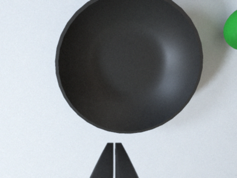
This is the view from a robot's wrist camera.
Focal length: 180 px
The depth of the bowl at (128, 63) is 8 in.
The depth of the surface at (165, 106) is 8 in.
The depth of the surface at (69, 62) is 7 in.
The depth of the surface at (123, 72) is 8 in.
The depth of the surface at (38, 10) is 7 in.
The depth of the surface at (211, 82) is 9 in.
